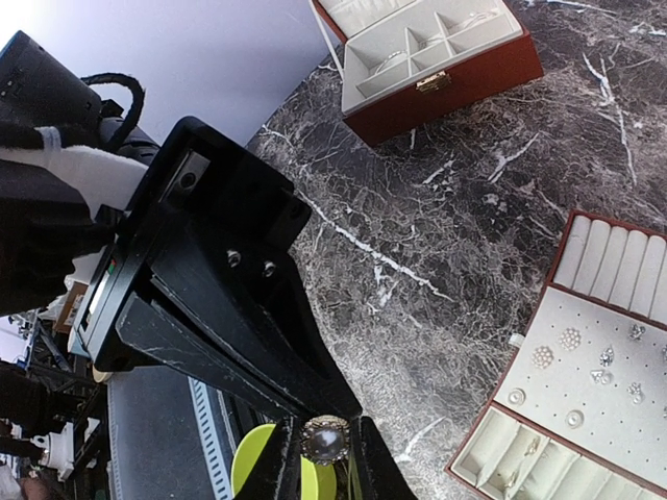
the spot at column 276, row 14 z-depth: 0.59 m.
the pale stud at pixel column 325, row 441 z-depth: 0.08 m.
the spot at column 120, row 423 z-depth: 0.61 m.
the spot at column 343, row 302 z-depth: 0.36 m.
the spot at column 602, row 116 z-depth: 0.24 m.
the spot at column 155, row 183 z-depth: 0.11 m.
